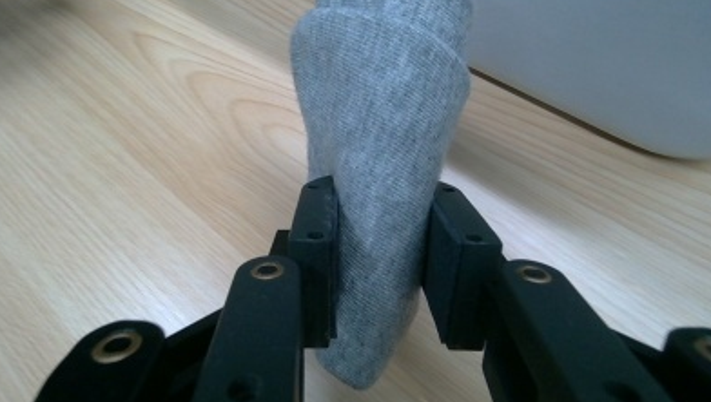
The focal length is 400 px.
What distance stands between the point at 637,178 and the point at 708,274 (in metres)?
0.04

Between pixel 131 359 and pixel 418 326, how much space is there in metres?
0.10

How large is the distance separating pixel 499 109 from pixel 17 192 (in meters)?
0.21

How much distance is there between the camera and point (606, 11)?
113 mm

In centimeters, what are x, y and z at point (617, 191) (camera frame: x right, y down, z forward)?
(9.5, -0.4, 14.4)

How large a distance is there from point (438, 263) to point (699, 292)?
0.337 feet

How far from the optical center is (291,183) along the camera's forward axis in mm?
156

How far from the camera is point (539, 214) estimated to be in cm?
14.3

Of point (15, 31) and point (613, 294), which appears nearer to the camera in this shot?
point (613, 294)

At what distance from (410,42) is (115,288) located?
13.6cm

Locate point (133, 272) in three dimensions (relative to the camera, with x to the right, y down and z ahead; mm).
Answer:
(-84, 27, 146)

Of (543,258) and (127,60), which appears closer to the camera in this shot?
(543,258)

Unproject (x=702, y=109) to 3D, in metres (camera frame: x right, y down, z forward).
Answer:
(0.103, -0.027, 0.119)

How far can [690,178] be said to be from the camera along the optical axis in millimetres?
144

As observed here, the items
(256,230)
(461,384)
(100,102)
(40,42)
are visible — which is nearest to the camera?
(461,384)

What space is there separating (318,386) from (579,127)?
0.14 meters

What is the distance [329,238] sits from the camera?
7.4cm

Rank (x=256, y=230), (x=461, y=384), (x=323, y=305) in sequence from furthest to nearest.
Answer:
1. (x=256, y=230)
2. (x=461, y=384)
3. (x=323, y=305)

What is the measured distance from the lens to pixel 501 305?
0.223ft

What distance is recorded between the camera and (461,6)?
0.270 feet

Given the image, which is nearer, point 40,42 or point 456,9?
point 456,9

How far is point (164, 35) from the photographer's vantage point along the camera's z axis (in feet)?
0.65

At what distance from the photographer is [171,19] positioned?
20.2cm
